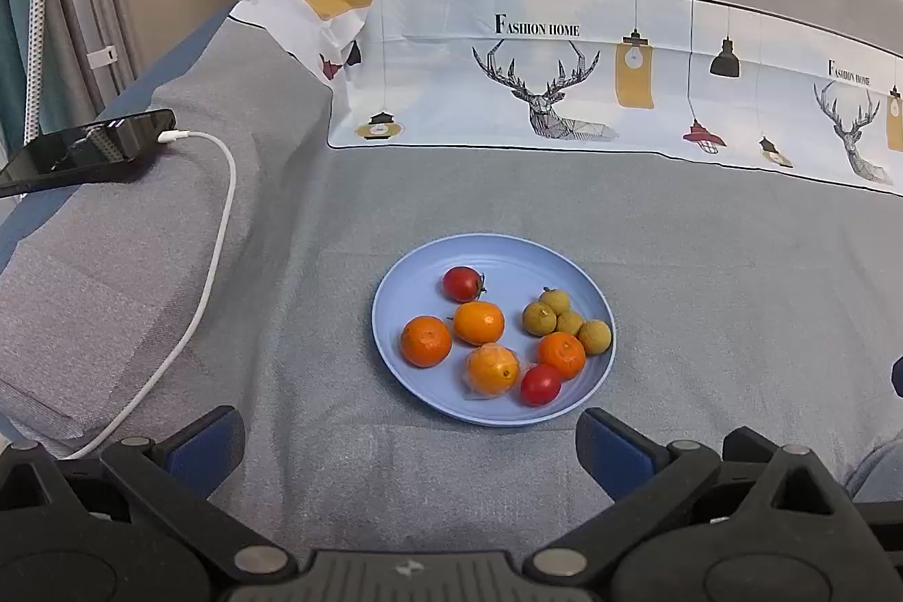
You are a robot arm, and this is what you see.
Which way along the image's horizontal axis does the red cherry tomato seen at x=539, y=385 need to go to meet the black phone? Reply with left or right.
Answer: left
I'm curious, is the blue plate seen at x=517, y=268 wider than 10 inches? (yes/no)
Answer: no
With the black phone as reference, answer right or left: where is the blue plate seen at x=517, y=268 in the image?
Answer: right
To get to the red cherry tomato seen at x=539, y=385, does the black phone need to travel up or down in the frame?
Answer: down
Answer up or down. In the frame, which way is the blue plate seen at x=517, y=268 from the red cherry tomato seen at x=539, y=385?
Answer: up
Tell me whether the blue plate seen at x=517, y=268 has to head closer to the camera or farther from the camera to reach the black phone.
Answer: closer
